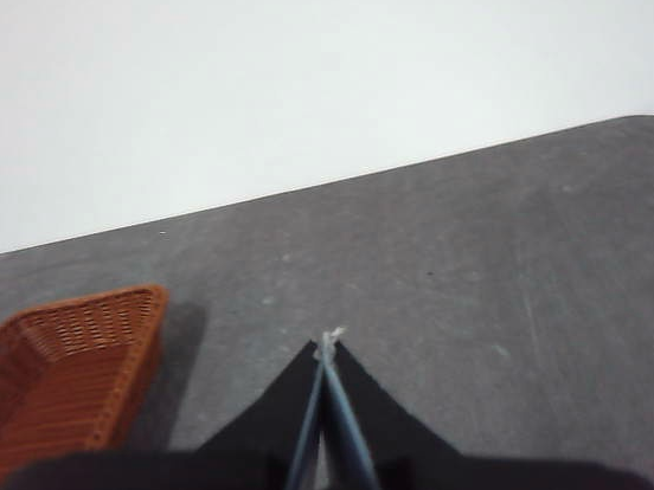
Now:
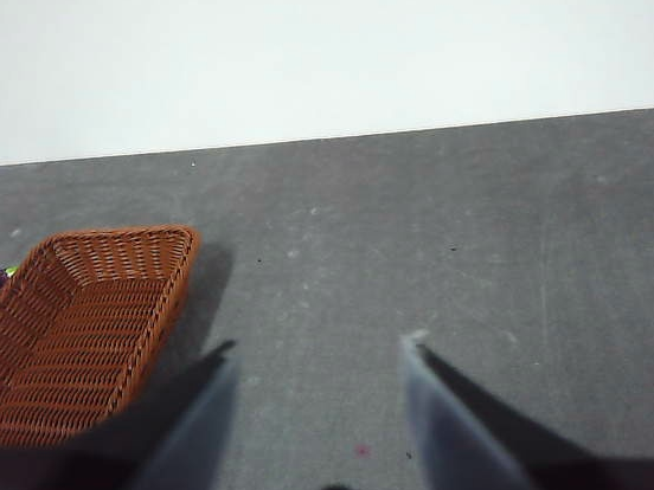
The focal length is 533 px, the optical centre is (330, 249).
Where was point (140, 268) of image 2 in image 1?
[110, 334]
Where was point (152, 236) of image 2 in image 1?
[119, 299]
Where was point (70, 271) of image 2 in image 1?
[37, 348]
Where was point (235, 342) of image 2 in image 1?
[213, 397]
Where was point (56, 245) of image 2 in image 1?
[20, 322]
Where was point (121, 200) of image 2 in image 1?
[91, 275]
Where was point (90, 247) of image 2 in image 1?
[57, 320]
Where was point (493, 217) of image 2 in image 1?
[466, 238]
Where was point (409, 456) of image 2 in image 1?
hidden
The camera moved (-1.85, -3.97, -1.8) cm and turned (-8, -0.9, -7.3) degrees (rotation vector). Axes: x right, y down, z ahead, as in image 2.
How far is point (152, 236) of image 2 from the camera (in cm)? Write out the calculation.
Match in image 1: (119, 299)
Lens distortion: small
Without the rotation = (119, 299) rotated by (8, 0.9, 7.3) degrees = (129, 198)
Disparity in y = 198 - 236 = -38 px
Pixels from centre = 198 - 249 = -51 px
Depth = (focal length * move down - pixels from centre * move ahead) / disparity = (533 * (-3.97) - (-51) * (-1.8)) / (-38) = (-2116.01 - 91.8) / (-38) = -2207.81 / (-38) = 58.1 cm
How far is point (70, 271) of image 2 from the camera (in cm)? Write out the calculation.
Match in image 1: (37, 348)
Lens distortion: small
Without the rotation = (37, 348) rotated by (8, 0.9, 7.3) degrees = (46, 236)
Disparity in y = 236 - 271 = -35 px
Pixels from centre = 236 - 249 = -13 px
Depth = (focal length * move down - pixels from centre * move ahead) / disparity = (533 * (-3.97) - (-13) * (-1.8)) / (-35) = (-2116.01 - 23.4) / (-35) = -2139.41 / (-35) = 61.1 cm
